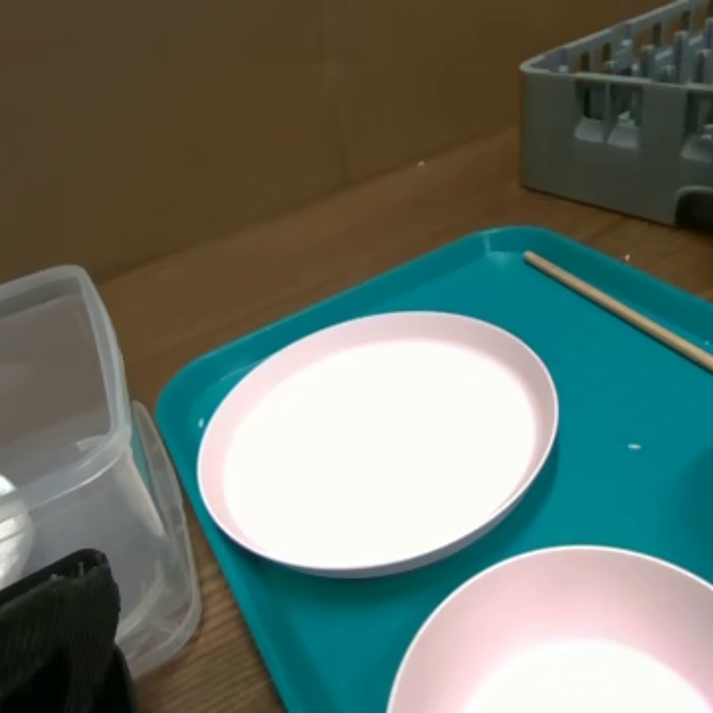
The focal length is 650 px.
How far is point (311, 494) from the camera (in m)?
0.321
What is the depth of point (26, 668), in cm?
7.4
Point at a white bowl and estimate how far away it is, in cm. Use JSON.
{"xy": [581, 630], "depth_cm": 22.7}
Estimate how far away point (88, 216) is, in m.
0.547
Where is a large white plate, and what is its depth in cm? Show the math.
Position in the image: (379, 436)
Opposite edges: (202, 495), (556, 394)
Span in pixels = √((556 − 202)² + (495 − 394)²) = 368 px
Actual span ≈ 18.3 cm
Depth = focal length × actual span ÷ span in pixels = 650 × 18.3 ÷ 368 = 32.3 cm
